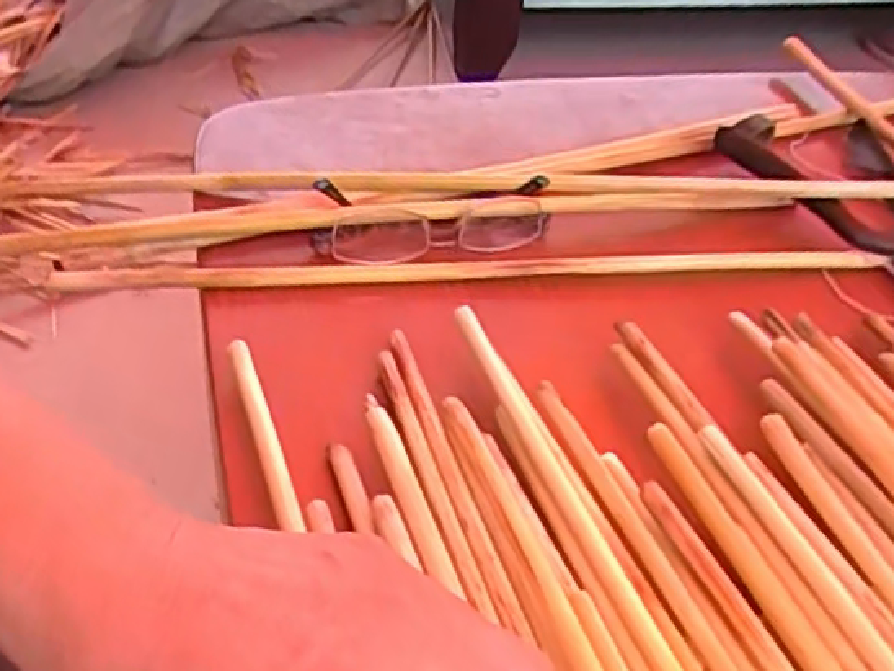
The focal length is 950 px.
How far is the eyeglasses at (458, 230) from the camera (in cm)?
48.5
